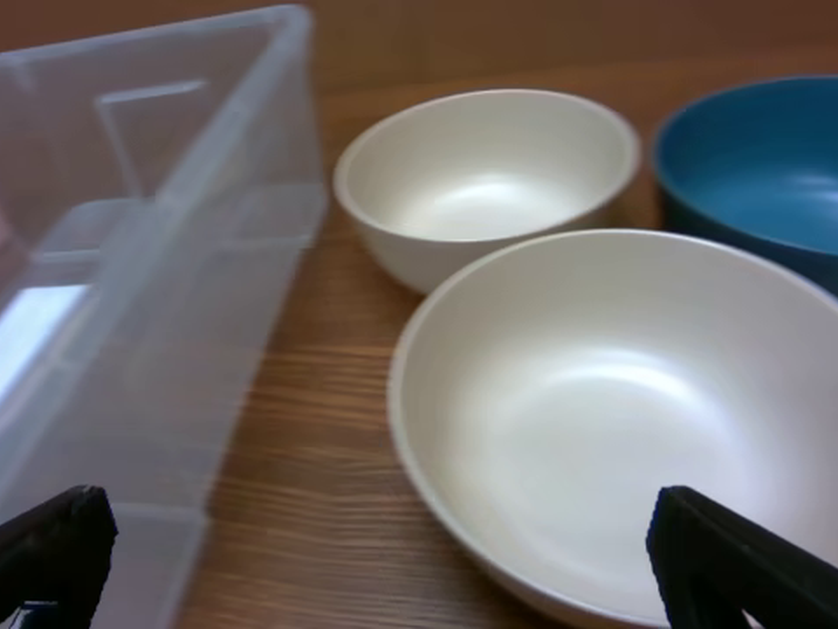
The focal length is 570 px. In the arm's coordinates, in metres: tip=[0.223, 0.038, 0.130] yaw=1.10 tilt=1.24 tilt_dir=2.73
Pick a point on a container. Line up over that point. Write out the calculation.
Container: pixel (147, 158)
Where the gripper would land: below the image
Offset right in the image ≈ -0.212 m
Offset up in the image ≈ 0.379 m
Image right, in the arm's axes = (cos(yaw), sin(yaw)) = (cos(1.10), sin(1.10)) = (0.454, 0.891)
Image up, in the arm's axes = (-sin(yaw), cos(yaw)) = (-0.891, 0.454)
Move = offset right · image right + offset up · image up = -0.212 · (0.454, 0.891) + 0.379 · (-0.891, 0.454) = (-0.434, -0.017) m
New position = tip + move = (0.223, 0.038) + (-0.434, -0.017) = (-0.211, 0.021) m
Length of the move = √((-0.434)² + (-0.017)²) = 0.434 m
Lined up before moving (within 0.02 m)? 0.434 ≥ 0.02, so no
